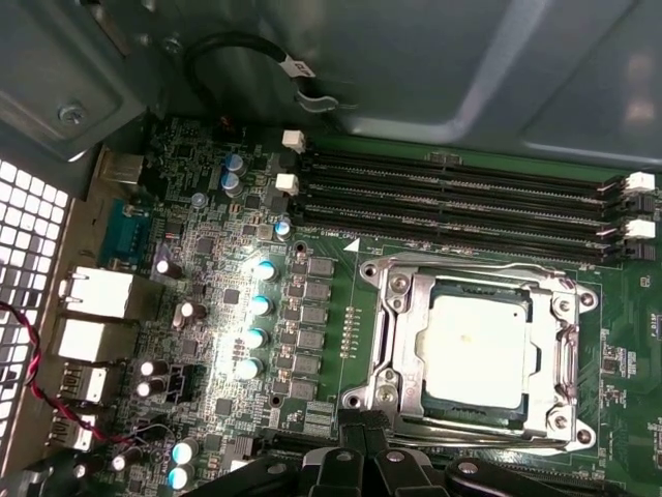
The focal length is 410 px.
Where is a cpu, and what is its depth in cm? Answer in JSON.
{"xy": [476, 347], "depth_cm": 16.6}
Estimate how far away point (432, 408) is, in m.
0.17
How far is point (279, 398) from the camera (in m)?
0.17
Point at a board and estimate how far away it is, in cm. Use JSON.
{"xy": [218, 312], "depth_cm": 17.9}
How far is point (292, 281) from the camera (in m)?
0.18
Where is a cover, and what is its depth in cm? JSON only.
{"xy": [548, 285], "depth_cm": 17.3}
